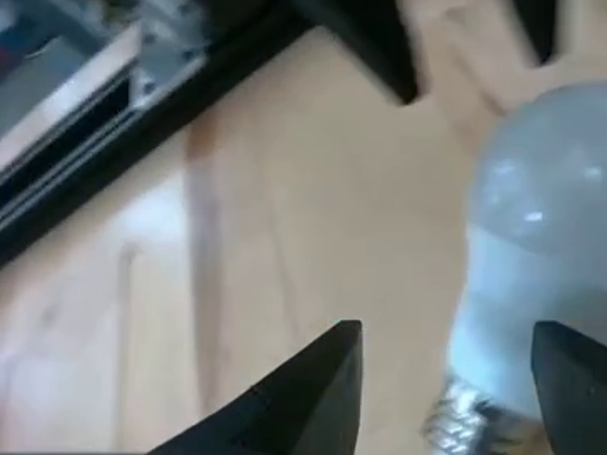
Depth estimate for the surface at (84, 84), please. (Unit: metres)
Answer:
about 0.454 metres
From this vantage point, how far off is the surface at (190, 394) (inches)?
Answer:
about 8.5 inches
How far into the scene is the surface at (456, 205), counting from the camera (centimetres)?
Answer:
about 17.8 centimetres
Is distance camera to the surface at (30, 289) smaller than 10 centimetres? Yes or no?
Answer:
no
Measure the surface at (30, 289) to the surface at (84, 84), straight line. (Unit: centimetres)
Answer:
about 18.4 centimetres
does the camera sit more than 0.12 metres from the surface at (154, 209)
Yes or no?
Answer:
yes
